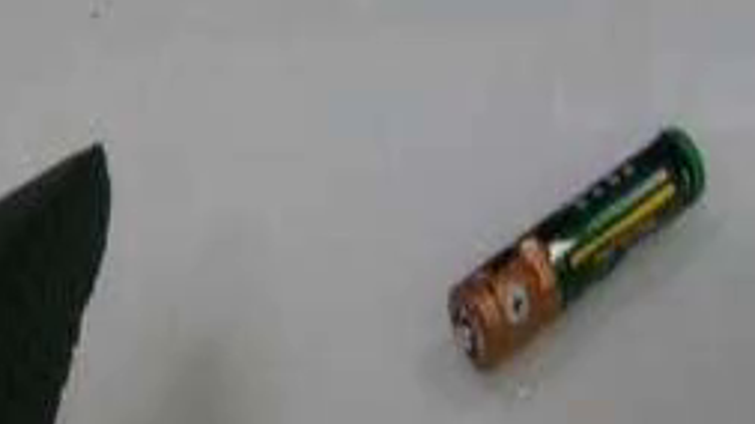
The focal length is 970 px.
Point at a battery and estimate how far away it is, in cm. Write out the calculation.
Position in the image: (577, 249)
Edge pixels: (460, 340), (697, 149)
Apparent size = √((697 − 460)² + (340 − 149)²) = 304 px
Actual size ≈ 4.2 cm
Distance = focal length × actual size ÷ apparent size = 970 × 4.2 ÷ 304 = 13.4 cm
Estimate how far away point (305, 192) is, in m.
0.155
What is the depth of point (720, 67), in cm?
17.0
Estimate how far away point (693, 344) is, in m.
0.135
